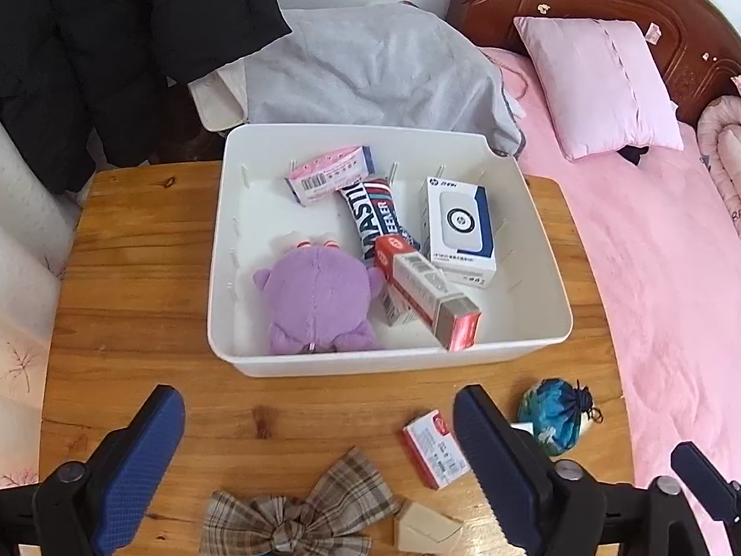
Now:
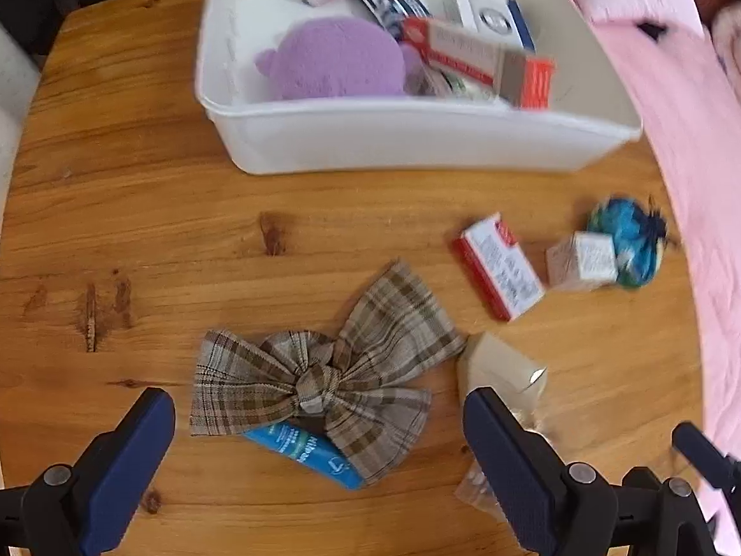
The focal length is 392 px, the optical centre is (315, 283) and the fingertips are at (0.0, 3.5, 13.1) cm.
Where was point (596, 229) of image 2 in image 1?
[525, 411]
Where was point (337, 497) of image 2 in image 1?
out of view
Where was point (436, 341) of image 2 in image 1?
[377, 505]
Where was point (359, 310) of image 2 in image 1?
[321, 482]
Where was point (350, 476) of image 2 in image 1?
out of view
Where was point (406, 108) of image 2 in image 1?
[359, 358]
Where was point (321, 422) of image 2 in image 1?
out of view
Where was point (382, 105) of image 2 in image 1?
[342, 357]
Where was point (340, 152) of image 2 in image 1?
[313, 372]
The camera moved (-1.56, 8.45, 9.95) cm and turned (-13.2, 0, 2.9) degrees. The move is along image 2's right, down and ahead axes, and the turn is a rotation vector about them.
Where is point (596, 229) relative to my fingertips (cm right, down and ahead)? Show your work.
Match in image 1: (525, 411)
Lens distortion: too large to triangulate
Depth by eye ~ 24.3 cm
Right of the camera ~ 21.6 cm
Down from the camera ~ -4.2 cm
Offset = (right, down, depth) - fingertips = (21.6, -4.2, 24.3) - (0.0, 3.5, 13.1) = (21.6, -7.7, 11.2) cm
Between the fingers? no
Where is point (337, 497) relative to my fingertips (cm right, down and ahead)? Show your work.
Match in image 1: out of view, so can't triangulate
Depth by eye ~ 24.6 cm
Right of the camera ~ 1.5 cm
Down from the camera ~ 15.0 cm
Offset = (right, down, depth) - fingertips = (1.5, 15.0, 24.6) - (0.0, 3.5, 13.1) = (1.5, 11.5, 11.5) cm
Between the fingers? no
